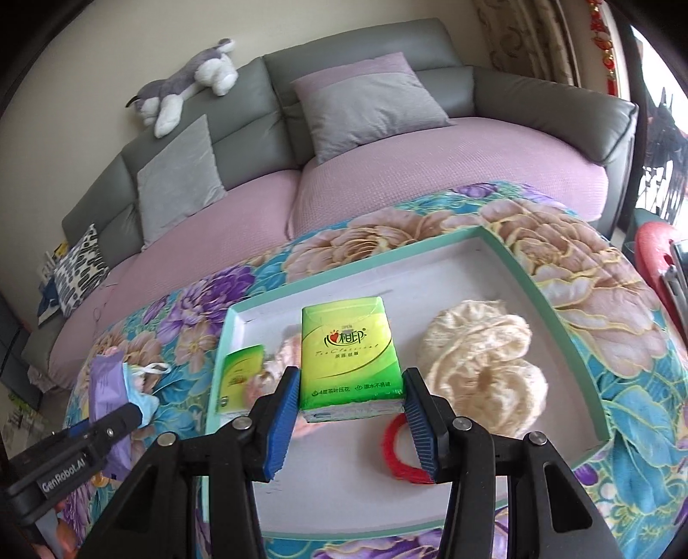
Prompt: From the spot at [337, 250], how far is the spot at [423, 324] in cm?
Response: approximately 16.4 centimeters

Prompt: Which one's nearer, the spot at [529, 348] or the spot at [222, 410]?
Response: the spot at [529, 348]

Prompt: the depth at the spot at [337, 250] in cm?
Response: approximately 33.8 centimeters

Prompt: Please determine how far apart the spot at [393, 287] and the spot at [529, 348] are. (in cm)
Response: approximately 14.2 centimeters

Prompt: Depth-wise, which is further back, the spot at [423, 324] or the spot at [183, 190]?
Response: the spot at [183, 190]

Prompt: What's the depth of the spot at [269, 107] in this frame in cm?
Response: approximately 76.5 centimeters

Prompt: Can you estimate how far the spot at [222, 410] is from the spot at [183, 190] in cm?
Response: approximately 82.1 centimeters

